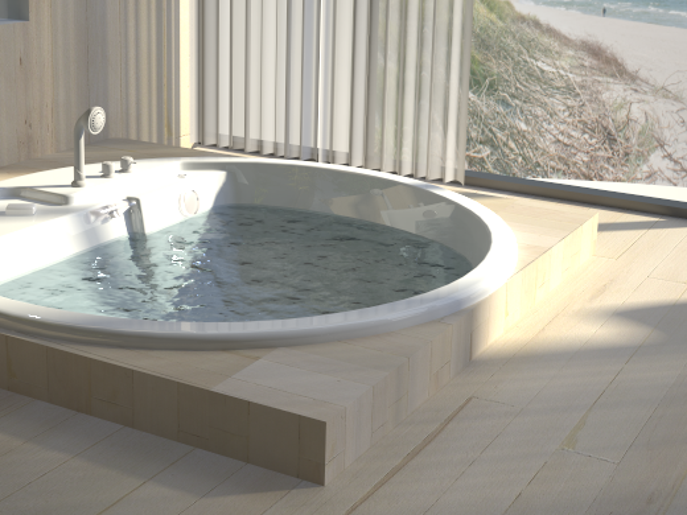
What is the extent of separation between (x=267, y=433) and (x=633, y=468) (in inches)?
27.0

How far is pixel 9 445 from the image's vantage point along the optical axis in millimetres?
2236

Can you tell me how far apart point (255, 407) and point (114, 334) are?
15.5 inches

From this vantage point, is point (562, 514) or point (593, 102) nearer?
point (562, 514)

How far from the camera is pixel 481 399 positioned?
2.50 meters

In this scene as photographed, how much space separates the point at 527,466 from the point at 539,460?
39mm

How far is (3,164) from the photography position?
12.5ft

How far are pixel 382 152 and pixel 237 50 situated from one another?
72 centimetres

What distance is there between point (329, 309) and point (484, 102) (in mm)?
11206

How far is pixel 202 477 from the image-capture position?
7.03 ft

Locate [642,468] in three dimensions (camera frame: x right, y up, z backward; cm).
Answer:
(56, -39, -223)

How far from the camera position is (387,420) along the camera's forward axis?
2.33 metres

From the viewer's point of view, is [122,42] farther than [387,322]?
Yes

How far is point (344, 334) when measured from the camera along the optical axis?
8.04ft

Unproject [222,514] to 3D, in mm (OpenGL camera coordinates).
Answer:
(-206, -434, -2026)

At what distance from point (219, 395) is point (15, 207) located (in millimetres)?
1326

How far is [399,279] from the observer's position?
3164 millimetres

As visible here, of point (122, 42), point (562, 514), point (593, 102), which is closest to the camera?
point (562, 514)

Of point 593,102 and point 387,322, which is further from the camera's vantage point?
point 593,102

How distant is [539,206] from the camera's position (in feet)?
11.5

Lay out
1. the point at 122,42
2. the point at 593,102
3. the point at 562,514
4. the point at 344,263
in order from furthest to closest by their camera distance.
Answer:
the point at 593,102, the point at 122,42, the point at 344,263, the point at 562,514

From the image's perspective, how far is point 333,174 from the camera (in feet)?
12.3

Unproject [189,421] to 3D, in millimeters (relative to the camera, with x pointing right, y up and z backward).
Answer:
(-292, -310, -2243)
